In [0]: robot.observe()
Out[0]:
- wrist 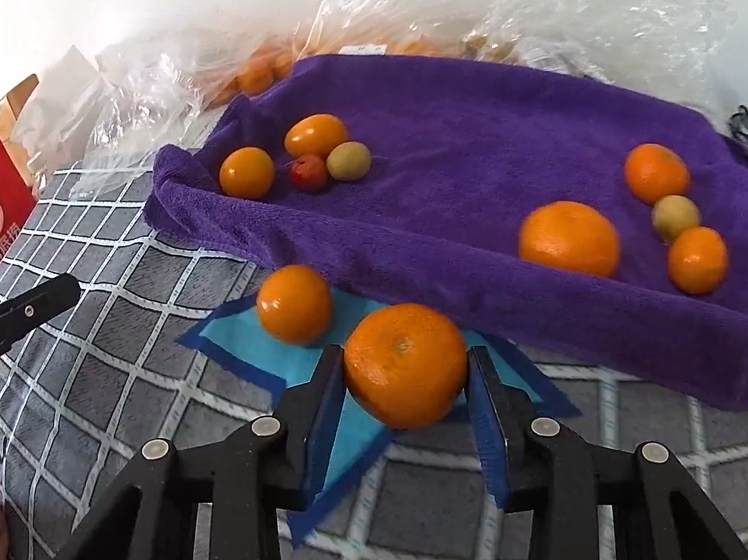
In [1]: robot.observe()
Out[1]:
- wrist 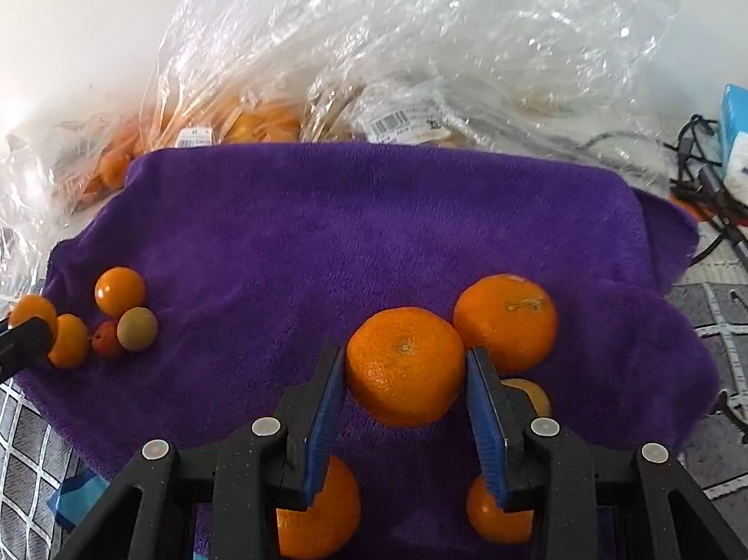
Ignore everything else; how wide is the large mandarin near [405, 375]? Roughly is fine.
Approx. 35 mm

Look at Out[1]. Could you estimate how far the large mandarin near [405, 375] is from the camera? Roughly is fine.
Approx. 101 mm

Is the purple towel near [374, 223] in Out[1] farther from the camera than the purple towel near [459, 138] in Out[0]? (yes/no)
No

